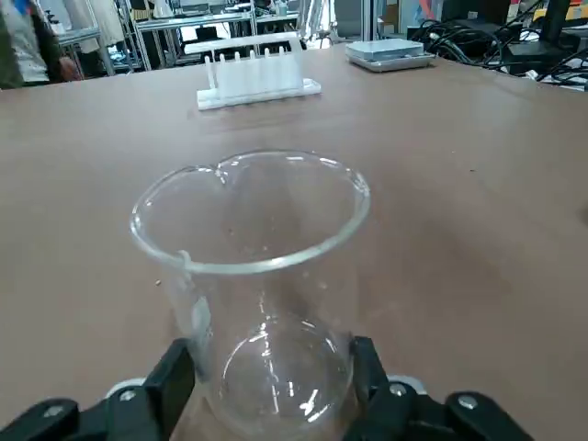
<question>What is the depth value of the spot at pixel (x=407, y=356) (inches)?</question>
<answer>Approximately 6.8in.</answer>
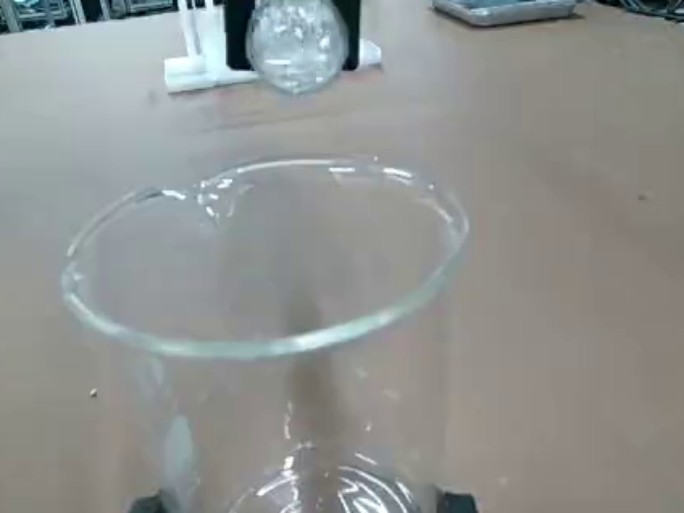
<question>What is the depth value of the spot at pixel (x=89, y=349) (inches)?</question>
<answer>Approximately 10.2in.</answer>
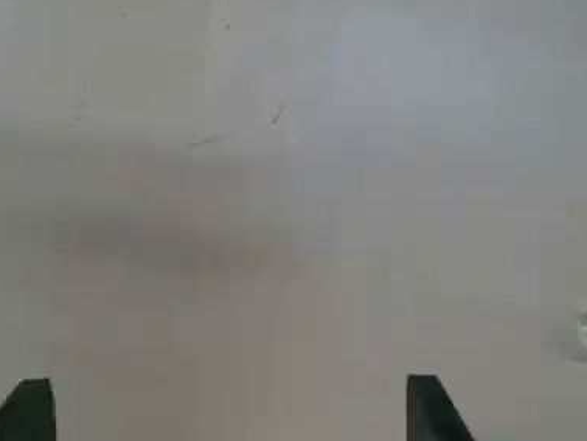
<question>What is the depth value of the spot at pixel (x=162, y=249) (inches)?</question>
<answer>Approximately 24.0in.</answer>
